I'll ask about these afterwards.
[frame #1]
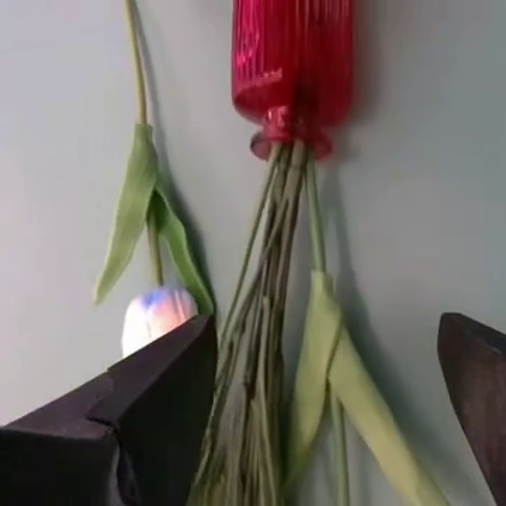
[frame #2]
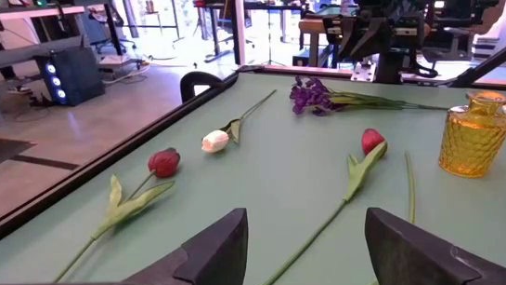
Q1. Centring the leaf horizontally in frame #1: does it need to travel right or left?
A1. right

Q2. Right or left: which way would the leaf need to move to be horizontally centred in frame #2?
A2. right

